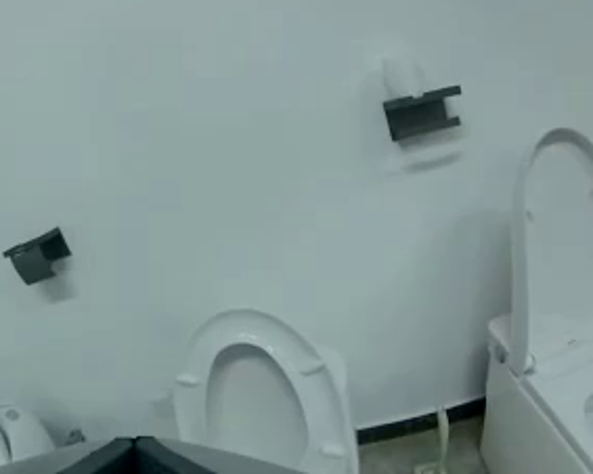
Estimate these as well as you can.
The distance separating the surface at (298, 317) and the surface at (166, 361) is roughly 17.5 inches.
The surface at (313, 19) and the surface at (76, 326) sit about 44.2 inches from each other.
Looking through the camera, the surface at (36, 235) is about 29.1 inches away.
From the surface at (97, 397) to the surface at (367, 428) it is 39.7 inches.
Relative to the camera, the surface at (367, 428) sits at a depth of 43.0 inches.
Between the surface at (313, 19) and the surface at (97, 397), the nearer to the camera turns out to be the surface at (313, 19).
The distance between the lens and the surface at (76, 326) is 32.8 inches.
